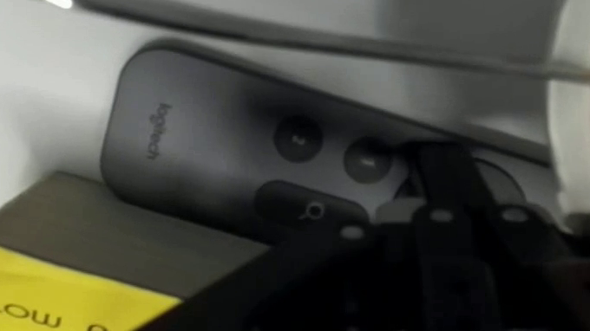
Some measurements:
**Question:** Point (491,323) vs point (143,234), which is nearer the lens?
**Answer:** point (491,323)

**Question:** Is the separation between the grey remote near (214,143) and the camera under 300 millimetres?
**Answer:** yes

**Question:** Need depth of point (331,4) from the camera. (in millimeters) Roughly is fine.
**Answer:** 164 millimetres

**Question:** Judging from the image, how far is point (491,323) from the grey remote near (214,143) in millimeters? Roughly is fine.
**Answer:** 103 millimetres

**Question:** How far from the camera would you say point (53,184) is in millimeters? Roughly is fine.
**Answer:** 178 millimetres

